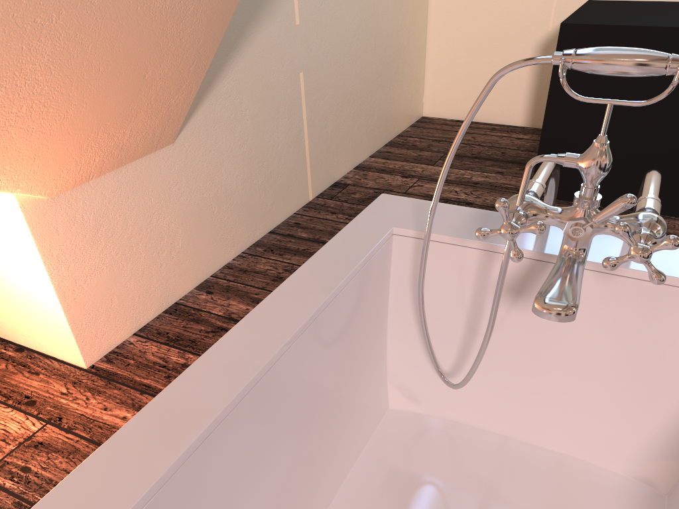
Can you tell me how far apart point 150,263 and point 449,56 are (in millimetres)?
2636

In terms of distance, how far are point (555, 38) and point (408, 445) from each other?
10.1 ft

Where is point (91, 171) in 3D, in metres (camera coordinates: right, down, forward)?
(-0.69, -0.30, 1.63)

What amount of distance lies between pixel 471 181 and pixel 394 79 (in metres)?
0.89

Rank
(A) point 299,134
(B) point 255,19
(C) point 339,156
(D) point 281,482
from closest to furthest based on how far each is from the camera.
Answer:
(D) point 281,482 < (B) point 255,19 < (A) point 299,134 < (C) point 339,156

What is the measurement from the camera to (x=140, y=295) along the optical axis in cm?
197

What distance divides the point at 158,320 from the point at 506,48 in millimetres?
2745

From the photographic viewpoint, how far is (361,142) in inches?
128

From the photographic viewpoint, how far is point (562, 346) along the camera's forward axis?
1.06 metres

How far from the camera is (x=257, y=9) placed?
2176 mm

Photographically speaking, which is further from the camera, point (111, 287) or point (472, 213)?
point (111, 287)

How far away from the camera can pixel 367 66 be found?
122 inches

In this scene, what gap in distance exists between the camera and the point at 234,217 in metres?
2.34

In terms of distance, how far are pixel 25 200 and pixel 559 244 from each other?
128 cm

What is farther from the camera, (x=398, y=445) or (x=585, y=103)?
(x=585, y=103)

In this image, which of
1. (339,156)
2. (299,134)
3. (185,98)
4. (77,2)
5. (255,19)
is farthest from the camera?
(339,156)

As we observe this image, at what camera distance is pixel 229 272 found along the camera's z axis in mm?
2310

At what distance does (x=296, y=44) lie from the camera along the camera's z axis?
2.45 metres

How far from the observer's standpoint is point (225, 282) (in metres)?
2.25

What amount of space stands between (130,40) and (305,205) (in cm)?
158

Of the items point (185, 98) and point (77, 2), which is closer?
point (77, 2)

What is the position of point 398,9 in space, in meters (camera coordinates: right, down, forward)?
(0.33, -1.50, 3.29)

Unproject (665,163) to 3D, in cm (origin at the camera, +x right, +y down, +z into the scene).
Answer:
(138, -49, 250)
